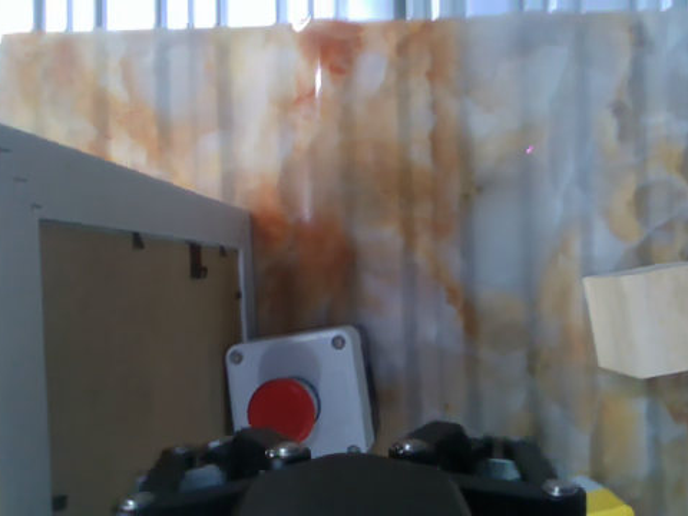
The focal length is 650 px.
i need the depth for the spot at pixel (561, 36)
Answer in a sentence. The distance from the camera to the spot at pixel (561, 36) comes out to 438 mm.
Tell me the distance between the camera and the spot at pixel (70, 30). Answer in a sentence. The range from the camera to the spot at pixel (70, 30) is 434 mm.
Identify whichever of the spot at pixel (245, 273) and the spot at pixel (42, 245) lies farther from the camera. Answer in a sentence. Between the spot at pixel (42, 245) and the spot at pixel (245, 273), the one that lies farther from the camera is the spot at pixel (245, 273).
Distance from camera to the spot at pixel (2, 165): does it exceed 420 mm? No
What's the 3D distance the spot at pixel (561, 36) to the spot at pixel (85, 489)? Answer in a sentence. Measured point to point, the spot at pixel (561, 36) and the spot at pixel (85, 489) are 394 mm apart.
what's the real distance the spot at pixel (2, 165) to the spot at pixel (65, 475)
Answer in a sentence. A straight line from the spot at pixel (2, 165) to the spot at pixel (65, 475) would be 95 mm long.
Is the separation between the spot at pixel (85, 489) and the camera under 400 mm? Yes
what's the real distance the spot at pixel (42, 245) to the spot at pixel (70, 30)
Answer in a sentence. Going straight from the spot at pixel (42, 245) to the spot at pixel (70, 30) covers 294 mm.
